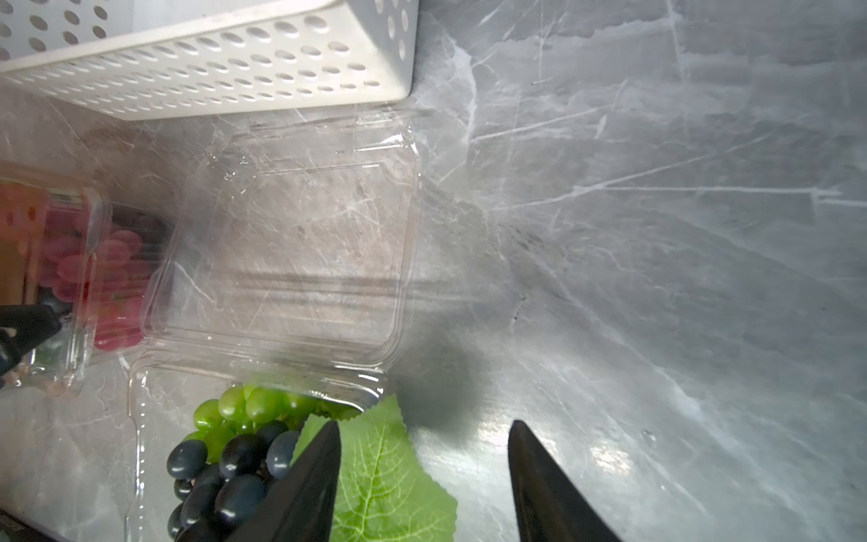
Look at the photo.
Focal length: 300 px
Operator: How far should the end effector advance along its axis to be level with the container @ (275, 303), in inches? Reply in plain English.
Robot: Only counting the approach direction, the container @ (275, 303) is forward of the fingertip plane by 4.7 inches.
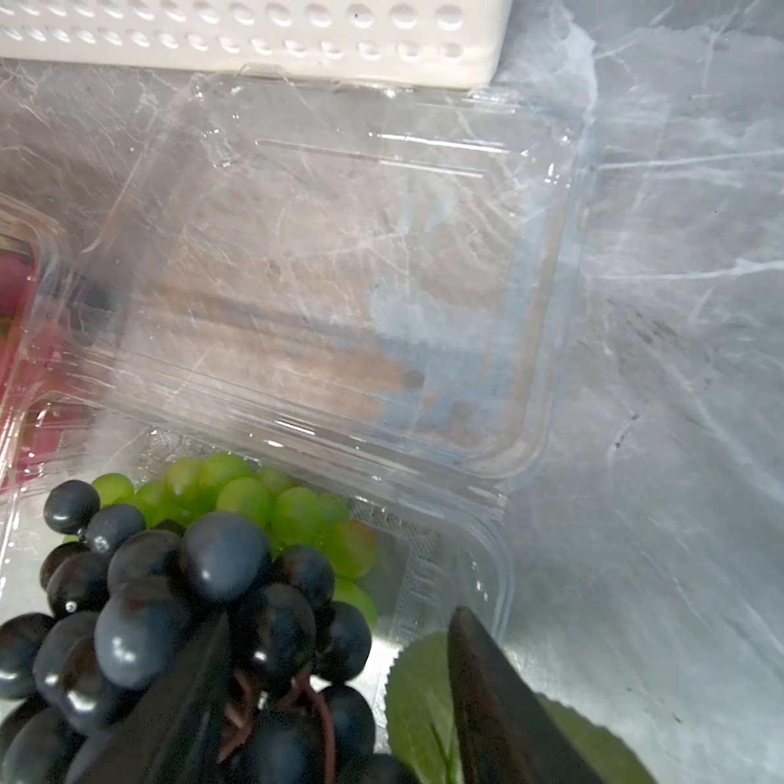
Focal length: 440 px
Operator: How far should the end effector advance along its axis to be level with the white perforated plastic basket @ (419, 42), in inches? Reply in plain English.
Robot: Only counting the approach direction, the white perforated plastic basket @ (419, 42) is forward of the fingertip plane by 5.0 inches.
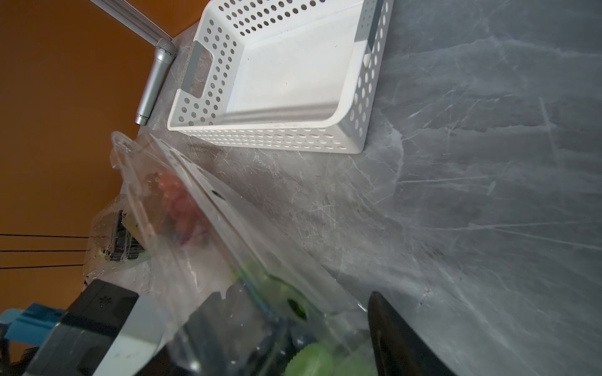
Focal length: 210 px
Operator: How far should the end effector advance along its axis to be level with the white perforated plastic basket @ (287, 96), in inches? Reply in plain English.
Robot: Only counting the approach direction, the white perforated plastic basket @ (287, 96) is forward of the fingertip plane by 10.6 inches.
